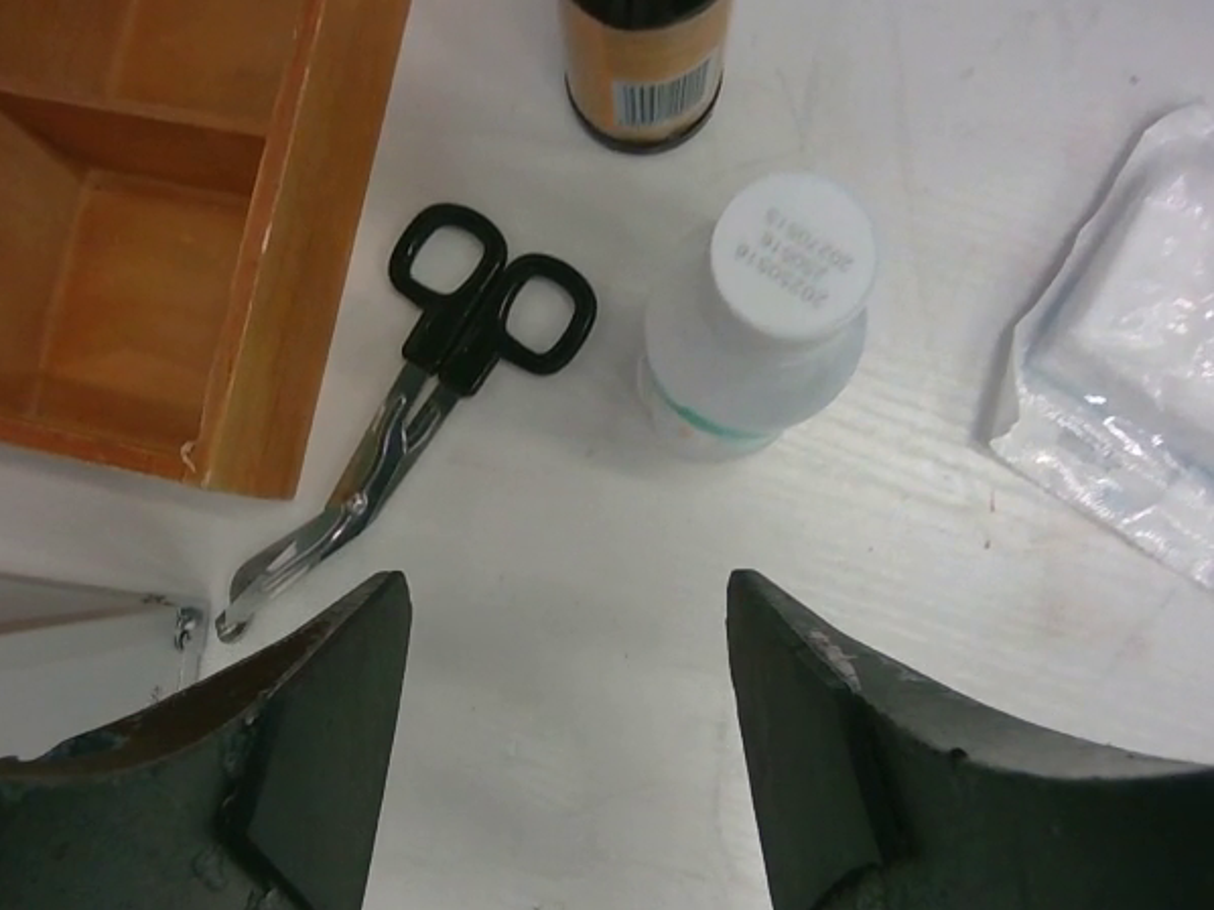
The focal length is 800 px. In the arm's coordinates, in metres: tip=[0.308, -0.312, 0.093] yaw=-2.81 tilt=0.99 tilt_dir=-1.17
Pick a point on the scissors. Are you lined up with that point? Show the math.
Scissors: pixel (457, 344)
Going straight down, the gripper lands at: (596, 581)
Offset right in the image ≈ -0.040 m
Offset up in the image ≈ 0.069 m
Image right, in the arm's axes = (cos(yaw), sin(yaw)) = (cos(-2.81), sin(-2.81)) = (-0.946, -0.326)
Image up, in the arm's axes = (-sin(yaw), cos(yaw)) = (0.326, -0.946)
Move = offset right · image right + offset up · image up = -0.040 · (-0.946, -0.326) + 0.069 · (0.326, -0.946) = (0.060, -0.052) m
Target = tip + move = (0.308, -0.312) + (0.060, -0.052) = (0.368, -0.364) m
Distance to move = √(0.060² + (-0.052)²) = 0.079 m
Lined up (within 0.02 m)? 0.079 ≥ 0.02, so no
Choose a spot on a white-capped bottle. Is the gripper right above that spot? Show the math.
White-capped bottle: pixel (756, 323)
Going straight down, the gripper lands at: (596, 581)
Offset right in the image ≈ 0.034 m
Offset up in the image ≈ 0.043 m
Image right, in the arm's axes = (cos(yaw), sin(yaw)) = (cos(-2.81), sin(-2.81)) = (-0.946, -0.326)
Image up, in the arm's axes = (-sin(yaw), cos(yaw)) = (0.326, -0.946)
Move = offset right · image right + offset up · image up = 0.034 · (-0.946, -0.326) + 0.043 · (0.326, -0.946) = (-0.018, -0.052) m
Target = tip + move = (0.308, -0.312) + (-0.018, -0.052) = (0.290, -0.364) m
Distance to move = √((-0.018)² + (-0.052)²) = 0.055 m
Lined up (within 0.02 m)? 0.055 ≥ 0.02, so no
